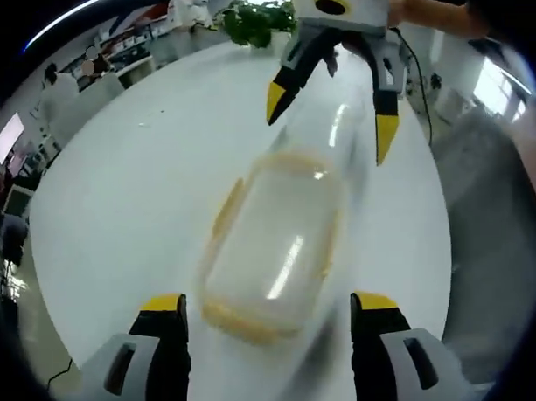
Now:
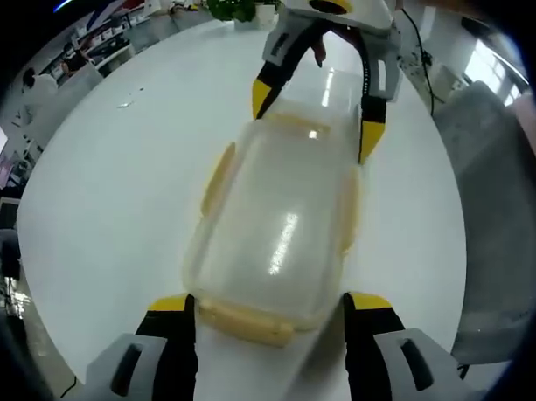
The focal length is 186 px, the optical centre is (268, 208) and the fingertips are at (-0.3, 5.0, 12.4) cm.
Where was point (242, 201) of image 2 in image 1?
[246, 226]
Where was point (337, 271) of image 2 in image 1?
[317, 288]
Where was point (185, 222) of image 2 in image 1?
[195, 236]
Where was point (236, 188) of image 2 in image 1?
[243, 213]
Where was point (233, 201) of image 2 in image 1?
[238, 226]
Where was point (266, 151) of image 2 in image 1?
[268, 185]
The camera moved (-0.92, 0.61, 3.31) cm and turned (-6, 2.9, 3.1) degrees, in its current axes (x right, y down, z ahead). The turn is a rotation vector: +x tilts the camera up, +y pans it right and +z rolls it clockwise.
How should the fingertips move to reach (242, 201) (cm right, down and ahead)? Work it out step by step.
In image 1: (246, 226)
Lens distortion: small
With the camera's turn undone = (246, 226) rotated by (6, -2.9, -3.1) degrees = (237, 208)
Shift in y = 208 − 201 = 7 px, too small to triangulate
Depth by eye ≈ 15.3 cm
Right of the camera = (x − centre x) × depth ÷ focal length = (242 − 268) × 15.3 ÷ 186 = -2.1 cm
Down from the camera = (y − centre y) × depth ÷ focal length = (201 − 208) × 15.3 ÷ 186 = -0.6 cm
Offset = (right, down, depth) − fingertips = (-2.1, -0.6, 15.3) − (-0.3, 5.0, 12.4) = (-1.8, -5.6, 2.9) cm
Between the fingers? no
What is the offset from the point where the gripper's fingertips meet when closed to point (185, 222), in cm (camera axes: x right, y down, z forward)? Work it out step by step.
In image 1: (195, 236)
Lens distortion: small
With the camera's turn undone = (195, 236) rotated by (6, -2.9, -3.1) degrees = (186, 221)
Shift in x = 186 − 185 = 1 px, too small to triangulate
Depth by eye ≈ 14.7 cm
Right of the camera ≈ -7.0 cm
Down from the camera ≈ 1.2 cm
Offset = (right, down, depth) − fingertips = (-7.0, 1.2, 14.7) − (-0.3, 5.0, 12.4) = (-6.7, -3.8, 2.3) cm
Between the fingers? no
